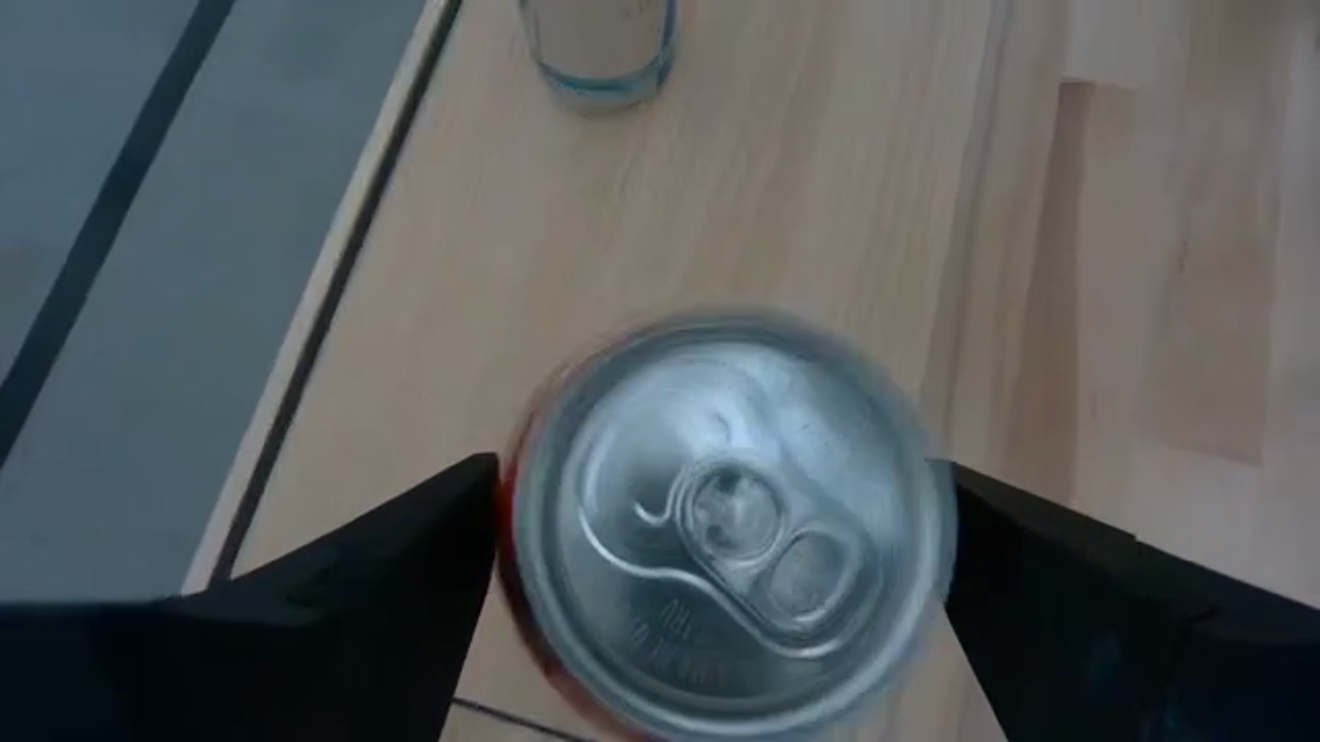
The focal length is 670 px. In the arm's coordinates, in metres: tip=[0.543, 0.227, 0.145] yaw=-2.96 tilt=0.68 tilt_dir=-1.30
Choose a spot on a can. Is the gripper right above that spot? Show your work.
Can: pixel (727, 497)
Spot straight below the gripper: (726, 493)
Gap right in the picture: about 0.000 m
Gap up in the picture: about -0.005 m
Picture right, in the arm's axes = (cos(yaw), sin(yaw)) = (cos(-2.96), sin(-2.96)) = (-0.984, -0.181)
Picture up, in the arm's axes = (-sin(yaw), cos(yaw)) = (0.181, -0.984)
Move = gap right * picture right + gap up * picture up = 0.000 * (-0.984, -0.181) + (-0.005) * (0.181, -0.984) = (-0.001, 0.005) m
Goal = tip + move = (0.543, 0.227) + (-0.001, 0.005) = (0.542, 0.232) m
Length of the move = sqrt((-0.001)^2 + 0.005^2) = 0.005 m
Lined up (within 0.02 m)? 0.005 < 0.02, so yes
